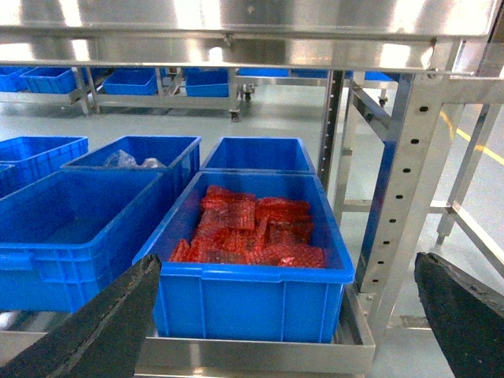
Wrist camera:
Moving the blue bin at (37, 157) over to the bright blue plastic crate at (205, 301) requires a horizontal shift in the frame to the right.
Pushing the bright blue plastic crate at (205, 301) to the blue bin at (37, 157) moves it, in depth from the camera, farther
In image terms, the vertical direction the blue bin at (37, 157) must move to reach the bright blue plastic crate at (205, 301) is down.
